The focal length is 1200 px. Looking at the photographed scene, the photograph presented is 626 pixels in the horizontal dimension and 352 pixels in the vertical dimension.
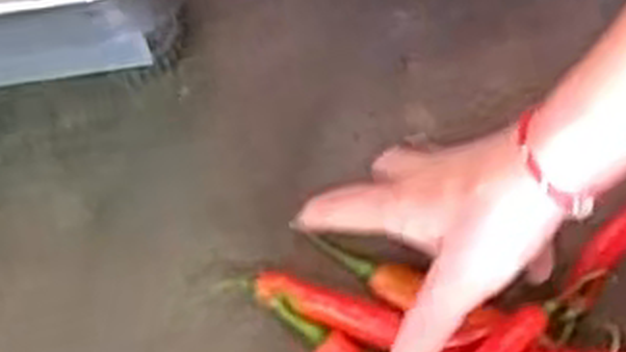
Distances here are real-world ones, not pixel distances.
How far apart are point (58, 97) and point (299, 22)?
0.445 feet

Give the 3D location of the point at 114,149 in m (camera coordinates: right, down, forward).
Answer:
(-0.105, -0.014, 0.651)

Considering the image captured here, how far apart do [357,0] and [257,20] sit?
0.185 feet

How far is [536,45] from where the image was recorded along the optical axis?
25.55 inches

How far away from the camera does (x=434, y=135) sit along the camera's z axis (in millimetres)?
640

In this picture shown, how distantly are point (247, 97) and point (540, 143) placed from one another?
23.1cm

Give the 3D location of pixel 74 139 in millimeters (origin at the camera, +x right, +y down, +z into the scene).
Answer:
(-127, -19, 653)

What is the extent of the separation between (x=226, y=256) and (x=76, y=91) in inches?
4.95

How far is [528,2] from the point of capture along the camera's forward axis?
2.163 feet

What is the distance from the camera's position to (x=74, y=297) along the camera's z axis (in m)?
0.619

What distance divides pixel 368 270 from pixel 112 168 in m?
0.151

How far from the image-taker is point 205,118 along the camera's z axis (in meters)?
0.651

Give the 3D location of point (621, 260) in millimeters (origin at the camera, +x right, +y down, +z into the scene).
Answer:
(155, 43, 592)

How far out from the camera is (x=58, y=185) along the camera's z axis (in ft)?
2.112

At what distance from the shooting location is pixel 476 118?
0.639m

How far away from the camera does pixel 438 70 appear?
0.649m

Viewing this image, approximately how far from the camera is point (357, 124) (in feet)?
2.104
